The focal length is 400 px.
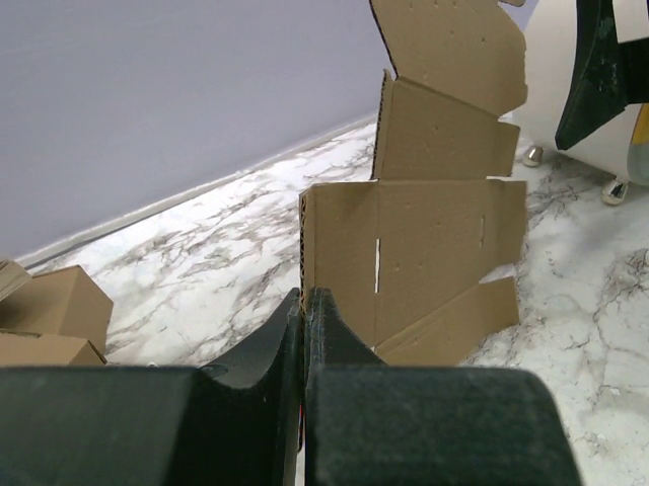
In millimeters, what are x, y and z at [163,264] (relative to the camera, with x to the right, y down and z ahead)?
(-206, 21, 496)

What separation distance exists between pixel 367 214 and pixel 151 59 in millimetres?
495

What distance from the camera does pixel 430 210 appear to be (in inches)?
9.10

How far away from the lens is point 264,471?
0.062m

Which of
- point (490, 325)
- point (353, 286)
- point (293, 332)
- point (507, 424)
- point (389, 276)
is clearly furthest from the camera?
point (490, 325)

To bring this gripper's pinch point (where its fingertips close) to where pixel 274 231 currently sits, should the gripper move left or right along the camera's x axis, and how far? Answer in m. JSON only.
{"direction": "left", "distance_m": 0.064}

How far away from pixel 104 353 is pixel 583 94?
0.485 meters

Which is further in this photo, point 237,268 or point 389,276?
point 237,268

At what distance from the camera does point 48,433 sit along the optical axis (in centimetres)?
3.1

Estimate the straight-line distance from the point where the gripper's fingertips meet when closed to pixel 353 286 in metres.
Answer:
0.042

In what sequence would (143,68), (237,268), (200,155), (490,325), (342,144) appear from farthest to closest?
(342,144), (200,155), (143,68), (237,268), (490,325)

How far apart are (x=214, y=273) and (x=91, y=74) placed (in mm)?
306

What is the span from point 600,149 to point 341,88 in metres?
0.448

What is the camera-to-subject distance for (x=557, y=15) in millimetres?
450

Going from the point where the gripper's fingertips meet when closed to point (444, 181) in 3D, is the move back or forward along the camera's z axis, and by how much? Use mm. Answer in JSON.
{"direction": "forward", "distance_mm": 88}

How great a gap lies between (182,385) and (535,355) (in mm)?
372

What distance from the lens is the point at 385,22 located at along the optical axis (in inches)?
7.43

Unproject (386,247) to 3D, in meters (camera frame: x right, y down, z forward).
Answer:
(0.030, 0.000, 0.204)

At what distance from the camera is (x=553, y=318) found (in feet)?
1.211

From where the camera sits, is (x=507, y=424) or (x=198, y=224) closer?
(x=507, y=424)

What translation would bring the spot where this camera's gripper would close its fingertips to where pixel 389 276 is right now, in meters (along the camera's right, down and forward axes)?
(0.040, -0.003, 0.060)

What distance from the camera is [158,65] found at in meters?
0.544

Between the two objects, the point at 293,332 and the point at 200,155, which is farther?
the point at 200,155

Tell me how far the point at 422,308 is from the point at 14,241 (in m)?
0.567

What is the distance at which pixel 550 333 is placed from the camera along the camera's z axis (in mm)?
357

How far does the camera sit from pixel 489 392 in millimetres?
33

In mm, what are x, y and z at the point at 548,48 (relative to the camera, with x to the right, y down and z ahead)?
(258, -236, 462)
